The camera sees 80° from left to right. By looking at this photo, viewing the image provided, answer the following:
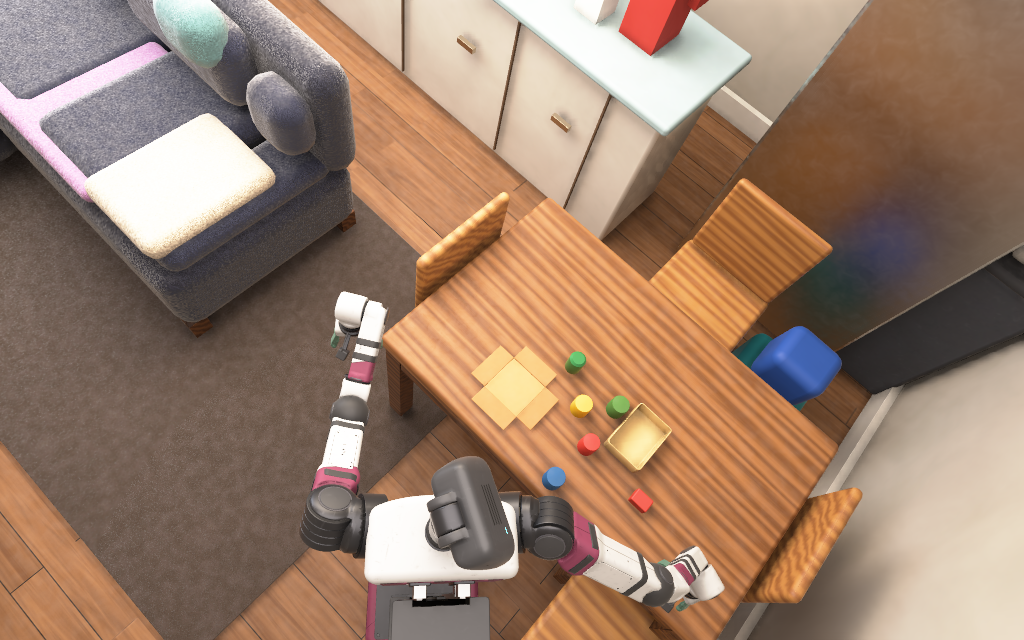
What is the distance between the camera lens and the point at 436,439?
2608 mm

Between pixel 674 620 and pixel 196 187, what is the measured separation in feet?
7.072

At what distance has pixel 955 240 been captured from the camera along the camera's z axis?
2.149m

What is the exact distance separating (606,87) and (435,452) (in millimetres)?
1626

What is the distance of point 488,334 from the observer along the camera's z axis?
2.016 meters

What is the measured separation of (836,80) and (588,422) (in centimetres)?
143.9

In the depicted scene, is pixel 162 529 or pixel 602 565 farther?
pixel 162 529

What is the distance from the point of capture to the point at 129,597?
2.189 m

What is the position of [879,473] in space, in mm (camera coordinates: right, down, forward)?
(1487, 621, 2466)

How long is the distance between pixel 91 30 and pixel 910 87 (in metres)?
3.064

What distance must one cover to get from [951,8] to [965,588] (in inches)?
63.03

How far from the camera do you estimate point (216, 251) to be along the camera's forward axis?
2297 mm

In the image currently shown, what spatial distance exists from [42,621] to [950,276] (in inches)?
136.82

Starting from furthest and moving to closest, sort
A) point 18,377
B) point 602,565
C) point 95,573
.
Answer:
1. point 18,377
2. point 95,573
3. point 602,565

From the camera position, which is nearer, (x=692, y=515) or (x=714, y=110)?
(x=692, y=515)

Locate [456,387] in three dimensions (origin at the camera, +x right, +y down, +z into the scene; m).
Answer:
(-0.175, 0.213, 1.924)

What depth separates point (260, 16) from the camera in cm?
214.1

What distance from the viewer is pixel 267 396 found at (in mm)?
2557

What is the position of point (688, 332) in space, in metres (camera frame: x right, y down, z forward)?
(0.620, 0.044, 2.142)

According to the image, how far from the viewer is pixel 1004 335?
2356mm

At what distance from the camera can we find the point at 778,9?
3.147 metres

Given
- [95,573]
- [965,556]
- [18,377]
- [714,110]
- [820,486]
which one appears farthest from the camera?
[714,110]

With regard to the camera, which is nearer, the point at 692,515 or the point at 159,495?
the point at 692,515
